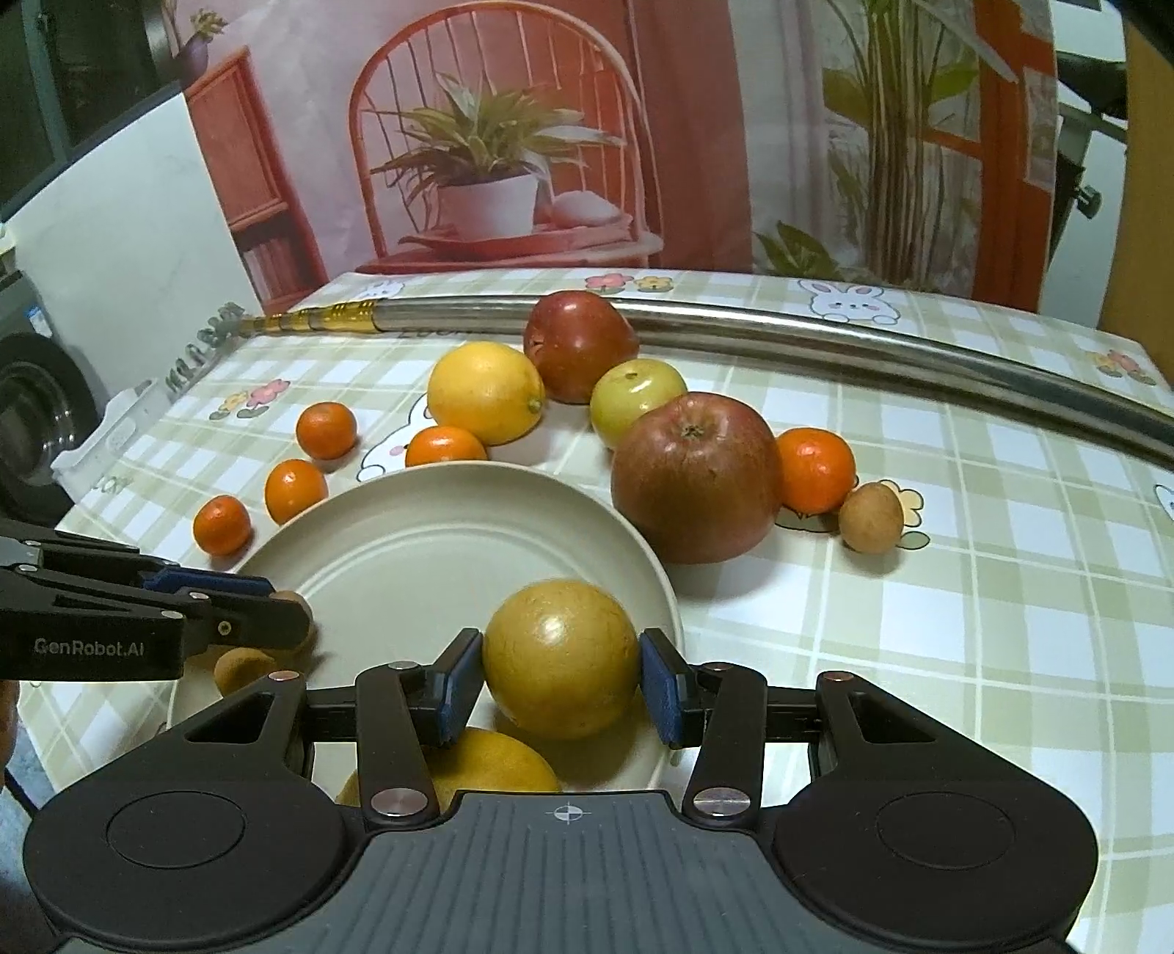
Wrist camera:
[request] distance the round yellow fruit at (483, 389) and the small brown fruit at (870, 514)
Answer in cm. No need to be exact. Return JSON.
[reply] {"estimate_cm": 18}
[request] Width of the large red-brown apple at (695, 468) please. Answer in cm. No need to be exact. Return JSON.
[reply] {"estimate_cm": 6}
[request] Tell me: the small brown fruit at (870, 514) or the round yellow fruit at (483, 389), which is nearer the camera? Return JSON.
[reply] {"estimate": "small brown fruit"}
[request] At what distance from the camera does the large red-brown apple at (695, 468) appear? Answer in cm. No need to be exact. Return JSON.
[reply] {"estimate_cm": 18}
